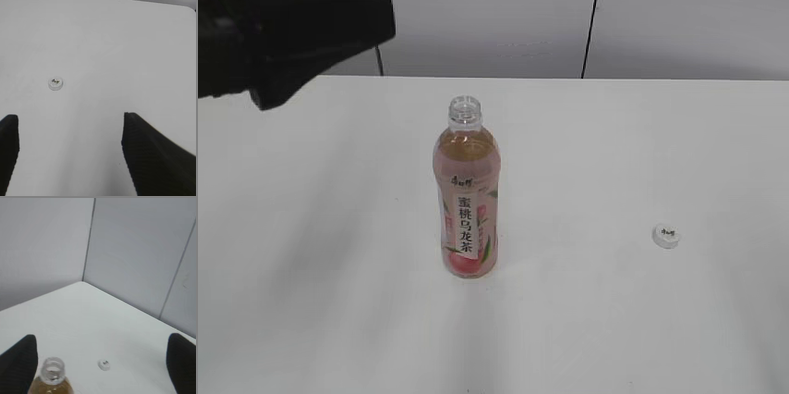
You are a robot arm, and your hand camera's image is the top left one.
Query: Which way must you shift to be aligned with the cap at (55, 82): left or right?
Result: left
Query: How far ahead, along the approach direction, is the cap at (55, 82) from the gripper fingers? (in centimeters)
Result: 29.3
